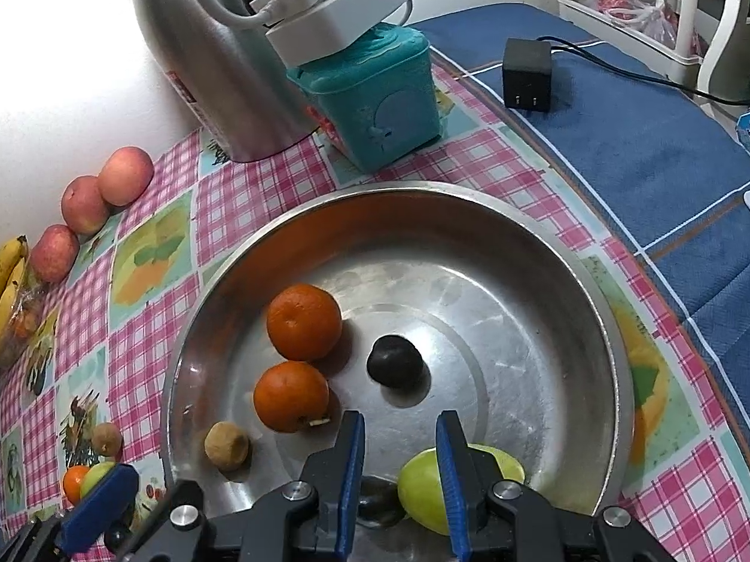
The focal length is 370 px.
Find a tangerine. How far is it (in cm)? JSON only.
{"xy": [303, 317], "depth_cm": 17.3}
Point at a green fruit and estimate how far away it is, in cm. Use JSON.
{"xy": [420, 485], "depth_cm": 13.2}
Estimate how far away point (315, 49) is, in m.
0.16
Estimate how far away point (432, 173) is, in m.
0.23
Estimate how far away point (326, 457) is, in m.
0.09
